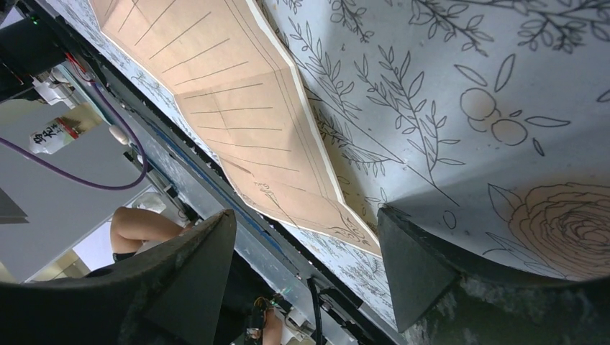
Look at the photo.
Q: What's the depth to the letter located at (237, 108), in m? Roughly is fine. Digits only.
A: 0.18
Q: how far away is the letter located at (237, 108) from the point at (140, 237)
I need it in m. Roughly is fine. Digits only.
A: 1.02
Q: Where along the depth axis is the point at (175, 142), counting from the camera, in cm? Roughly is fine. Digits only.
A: 40
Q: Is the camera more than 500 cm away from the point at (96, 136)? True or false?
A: false
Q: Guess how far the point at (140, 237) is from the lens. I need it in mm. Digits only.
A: 1034
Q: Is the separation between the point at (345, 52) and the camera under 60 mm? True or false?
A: false
